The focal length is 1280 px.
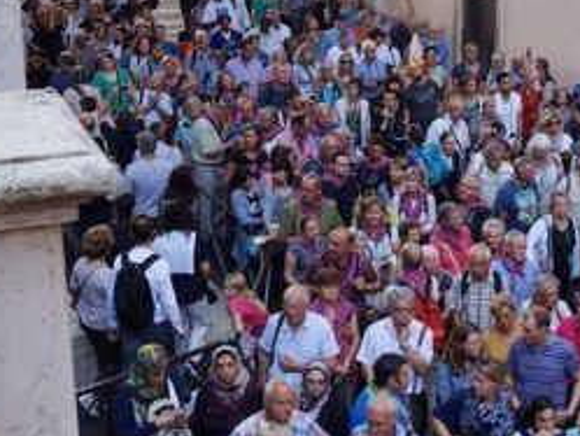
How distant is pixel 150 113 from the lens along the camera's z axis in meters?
12.4

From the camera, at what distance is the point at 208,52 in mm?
15066

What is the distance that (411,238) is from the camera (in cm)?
894

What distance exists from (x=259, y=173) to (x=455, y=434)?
4257 mm

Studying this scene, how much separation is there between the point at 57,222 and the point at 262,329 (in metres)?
5.00

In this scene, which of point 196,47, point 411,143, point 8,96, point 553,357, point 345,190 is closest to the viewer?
point 8,96

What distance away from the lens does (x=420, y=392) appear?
7.95 metres

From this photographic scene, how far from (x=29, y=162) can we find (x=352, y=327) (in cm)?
524

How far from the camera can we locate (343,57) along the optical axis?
46.7 ft

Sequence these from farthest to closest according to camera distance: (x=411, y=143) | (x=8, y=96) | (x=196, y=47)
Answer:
(x=196, y=47) → (x=411, y=143) → (x=8, y=96)

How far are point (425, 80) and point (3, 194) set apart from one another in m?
11.2

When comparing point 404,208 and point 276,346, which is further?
point 404,208

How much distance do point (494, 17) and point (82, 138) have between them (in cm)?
1481

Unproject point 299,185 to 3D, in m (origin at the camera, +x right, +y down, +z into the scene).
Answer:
(0.08, -0.26, 10.02)

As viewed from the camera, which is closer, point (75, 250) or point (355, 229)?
point (355, 229)

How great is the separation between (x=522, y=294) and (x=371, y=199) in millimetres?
1312

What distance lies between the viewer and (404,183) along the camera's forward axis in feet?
32.7

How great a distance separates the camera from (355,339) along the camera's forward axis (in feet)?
26.7

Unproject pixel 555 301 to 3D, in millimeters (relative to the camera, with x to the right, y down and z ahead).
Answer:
(1629, 521, 7765)

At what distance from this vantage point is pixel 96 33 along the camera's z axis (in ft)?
48.8

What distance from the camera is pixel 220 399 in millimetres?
7021

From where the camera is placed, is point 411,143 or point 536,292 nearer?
point 536,292

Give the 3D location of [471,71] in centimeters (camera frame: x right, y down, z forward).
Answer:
(206, -167, 1437)
